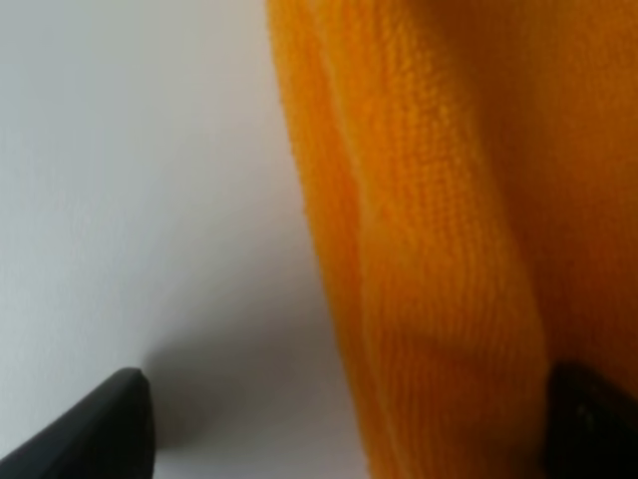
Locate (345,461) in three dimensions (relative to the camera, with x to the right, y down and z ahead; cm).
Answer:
(0.5, 4.5, 12.2)

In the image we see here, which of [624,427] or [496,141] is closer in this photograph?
[624,427]

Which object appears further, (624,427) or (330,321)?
(330,321)

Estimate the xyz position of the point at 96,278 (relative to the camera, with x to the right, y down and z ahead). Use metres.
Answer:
(-0.041, 0.008, 0.114)

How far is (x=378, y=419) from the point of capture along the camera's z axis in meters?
0.106

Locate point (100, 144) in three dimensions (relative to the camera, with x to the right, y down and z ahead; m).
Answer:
(-0.040, -0.017, 0.113)

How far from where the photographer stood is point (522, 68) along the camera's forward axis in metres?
0.103

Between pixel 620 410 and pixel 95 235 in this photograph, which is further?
pixel 95 235

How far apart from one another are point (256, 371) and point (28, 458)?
50 mm

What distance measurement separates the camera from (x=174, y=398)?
0.118 meters

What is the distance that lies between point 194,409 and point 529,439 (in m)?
0.061

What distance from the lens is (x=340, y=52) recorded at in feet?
0.296

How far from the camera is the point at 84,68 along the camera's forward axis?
111 mm

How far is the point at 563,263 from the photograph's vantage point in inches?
4.09

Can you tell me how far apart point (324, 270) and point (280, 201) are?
17mm

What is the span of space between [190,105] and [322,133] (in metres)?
0.028

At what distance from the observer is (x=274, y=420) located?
0.393 feet

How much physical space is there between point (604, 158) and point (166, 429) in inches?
3.66

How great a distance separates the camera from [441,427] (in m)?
0.092

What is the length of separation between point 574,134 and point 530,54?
0.015 m

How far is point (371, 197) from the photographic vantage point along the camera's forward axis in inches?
3.63
